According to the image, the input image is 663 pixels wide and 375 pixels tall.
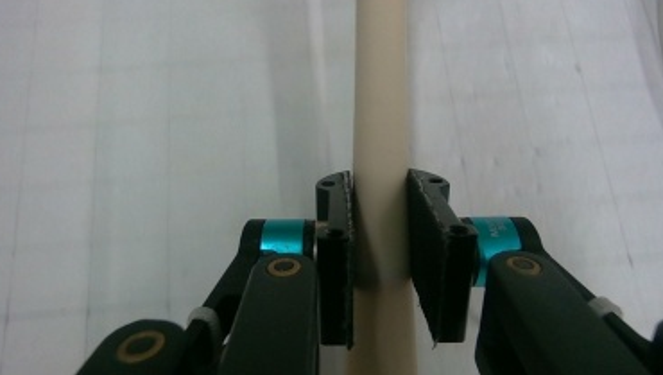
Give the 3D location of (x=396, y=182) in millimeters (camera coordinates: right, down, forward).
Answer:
(16, -1, 93)

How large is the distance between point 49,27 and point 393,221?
138mm

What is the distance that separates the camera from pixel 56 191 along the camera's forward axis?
0.404 ft

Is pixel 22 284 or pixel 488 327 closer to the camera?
pixel 488 327

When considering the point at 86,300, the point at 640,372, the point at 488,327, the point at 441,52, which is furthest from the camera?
the point at 441,52

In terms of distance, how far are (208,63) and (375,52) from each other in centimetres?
6.2

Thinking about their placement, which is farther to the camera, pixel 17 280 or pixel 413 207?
pixel 17 280

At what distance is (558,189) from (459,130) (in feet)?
0.121

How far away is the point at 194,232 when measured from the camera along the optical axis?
0.120 meters

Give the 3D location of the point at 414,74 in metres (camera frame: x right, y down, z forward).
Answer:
(0.029, -0.039, 0.134)

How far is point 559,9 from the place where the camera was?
0.141 meters

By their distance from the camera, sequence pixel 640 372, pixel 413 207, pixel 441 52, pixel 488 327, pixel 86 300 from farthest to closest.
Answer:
1. pixel 441 52
2. pixel 86 300
3. pixel 413 207
4. pixel 488 327
5. pixel 640 372

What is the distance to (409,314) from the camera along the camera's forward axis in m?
0.087

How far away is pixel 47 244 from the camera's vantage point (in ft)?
0.391

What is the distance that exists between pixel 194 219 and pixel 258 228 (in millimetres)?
52

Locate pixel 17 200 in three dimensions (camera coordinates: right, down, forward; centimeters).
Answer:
(-9.8, 0.4, 12.2)

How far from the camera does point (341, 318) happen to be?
7.4cm

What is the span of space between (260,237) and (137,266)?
63mm

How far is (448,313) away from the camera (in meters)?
0.074

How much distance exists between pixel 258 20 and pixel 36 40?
0.252ft

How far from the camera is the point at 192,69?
0.134m

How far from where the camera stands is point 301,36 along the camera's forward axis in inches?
5.40
